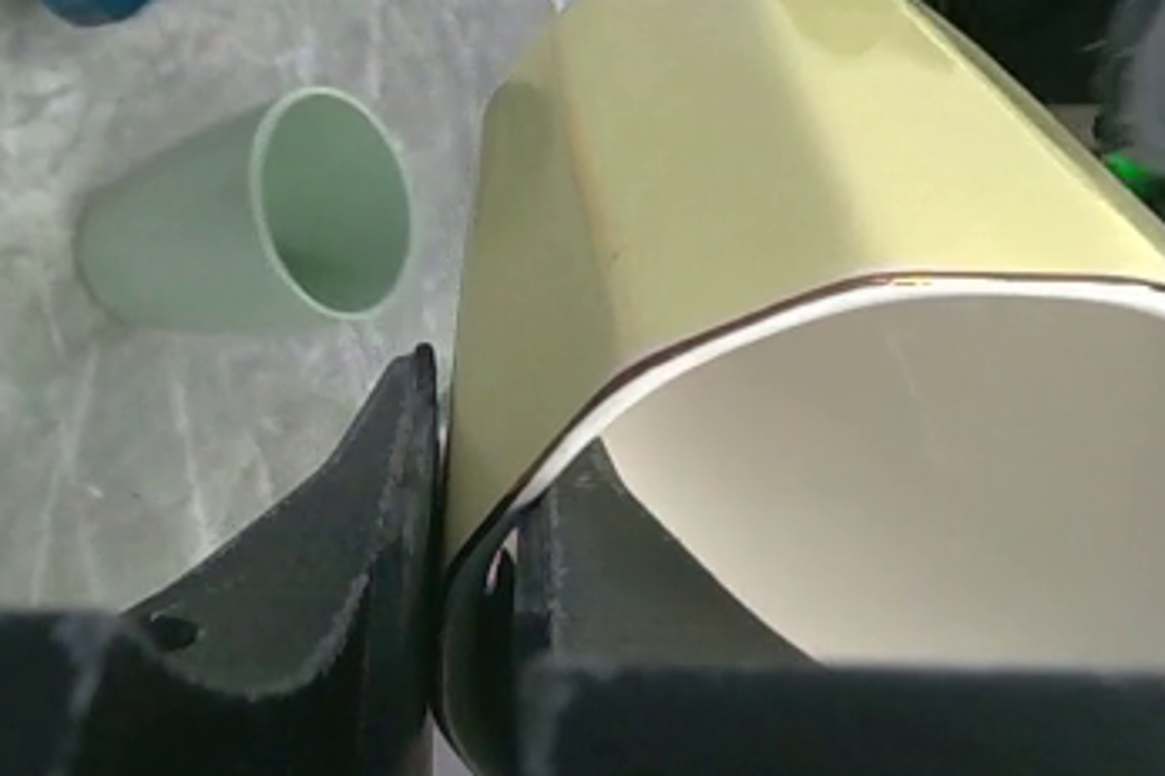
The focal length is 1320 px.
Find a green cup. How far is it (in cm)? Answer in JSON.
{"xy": [256, 233], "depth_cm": 40.2}
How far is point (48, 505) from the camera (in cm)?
44.4
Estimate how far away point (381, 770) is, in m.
0.062
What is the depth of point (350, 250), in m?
0.467
